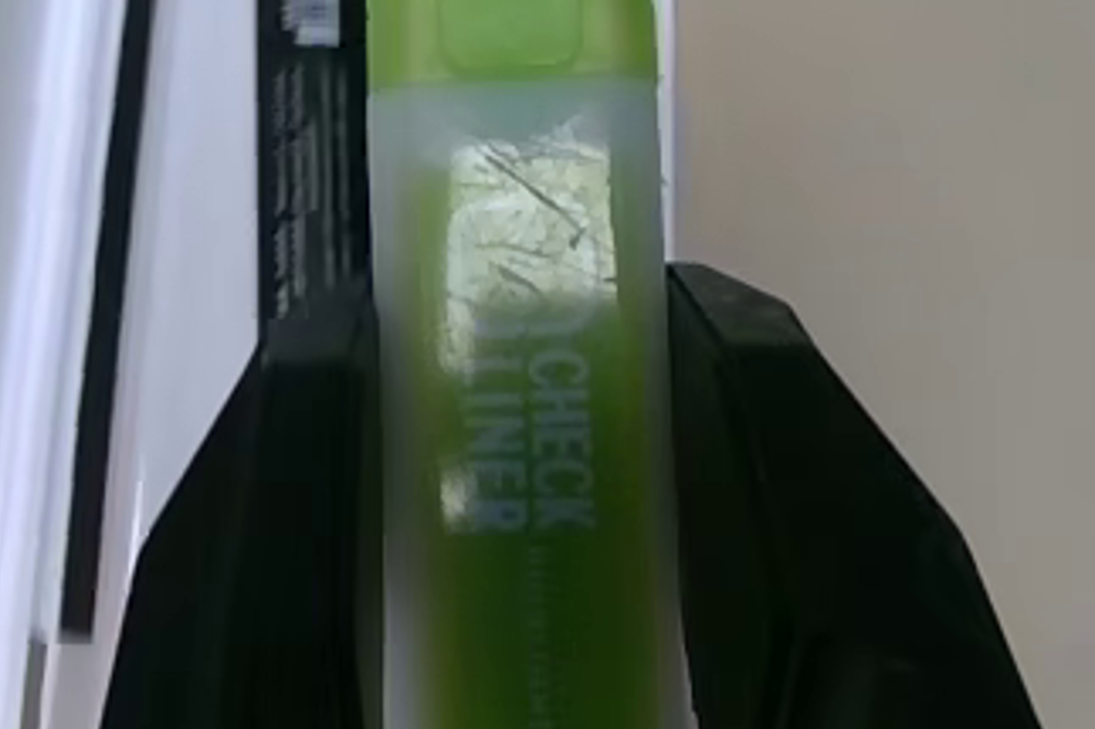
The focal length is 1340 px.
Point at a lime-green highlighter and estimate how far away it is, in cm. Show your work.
Pixel: (513, 79)
Edges: (377, 286), (662, 278)
Size in the image = sqrt((662 - 377)^2 + (286 - 278)^2) = 285 px
True size ≈ 2.4 cm
Distance from the camera = focal length * true size / size in the image = 1340 * 2.4 / 285 = 11.3 cm
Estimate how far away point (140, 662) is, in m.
0.080
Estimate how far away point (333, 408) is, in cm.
9.8
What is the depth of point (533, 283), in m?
0.110
